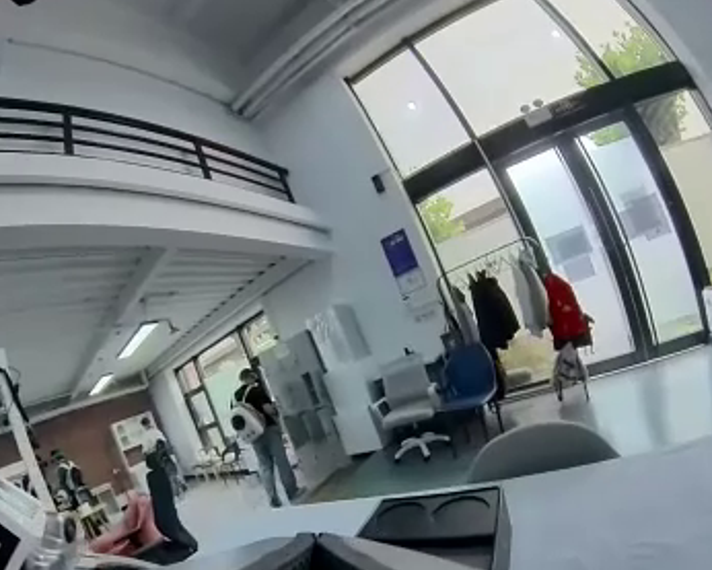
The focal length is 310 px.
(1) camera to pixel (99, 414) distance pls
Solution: The camera is separated from pixel (99, 414) by 4.50m.
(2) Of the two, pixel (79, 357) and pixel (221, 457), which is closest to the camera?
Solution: Of the two, pixel (79, 357) and pixel (221, 457), the one nearest the camera is pixel (79, 357).
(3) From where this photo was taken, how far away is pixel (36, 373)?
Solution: The depth of pixel (36, 373) is 3.15m.
